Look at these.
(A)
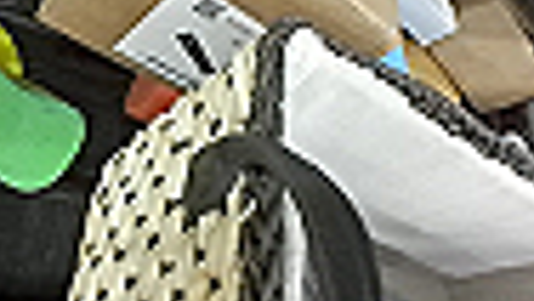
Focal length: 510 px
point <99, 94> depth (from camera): 88.5 cm
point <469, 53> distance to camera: 52.7 cm
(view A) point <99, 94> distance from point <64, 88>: 6.2 cm
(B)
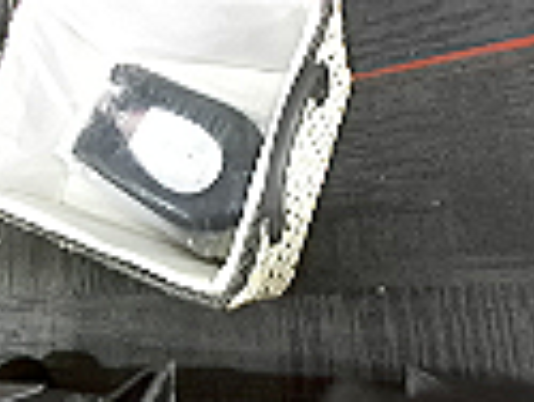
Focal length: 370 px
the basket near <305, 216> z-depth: 41.9 cm
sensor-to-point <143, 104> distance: 46.3 cm
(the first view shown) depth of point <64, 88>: 84.1 cm
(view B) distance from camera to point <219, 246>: 40.3 cm
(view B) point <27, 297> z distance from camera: 55.4 cm
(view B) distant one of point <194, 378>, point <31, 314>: point <31, 314>
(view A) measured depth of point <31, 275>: 79.1 cm
